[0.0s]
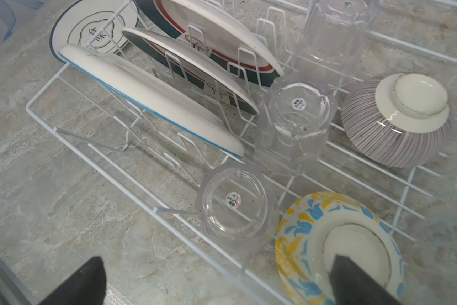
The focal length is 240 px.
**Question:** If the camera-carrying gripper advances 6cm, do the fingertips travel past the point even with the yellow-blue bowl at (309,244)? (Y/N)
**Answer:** N

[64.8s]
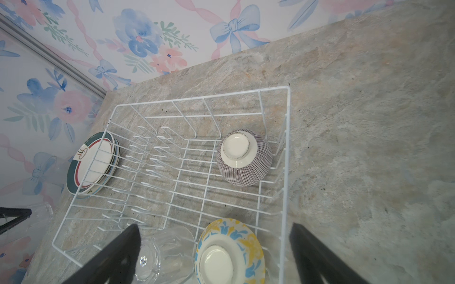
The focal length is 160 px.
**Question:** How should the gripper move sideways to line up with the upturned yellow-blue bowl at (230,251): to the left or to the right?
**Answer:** right

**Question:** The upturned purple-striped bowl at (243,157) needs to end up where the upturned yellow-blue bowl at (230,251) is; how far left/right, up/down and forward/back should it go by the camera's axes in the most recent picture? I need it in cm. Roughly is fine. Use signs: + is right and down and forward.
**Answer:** (-3, 12, -5)

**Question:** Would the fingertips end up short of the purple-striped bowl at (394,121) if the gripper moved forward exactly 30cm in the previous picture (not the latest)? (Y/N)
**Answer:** N

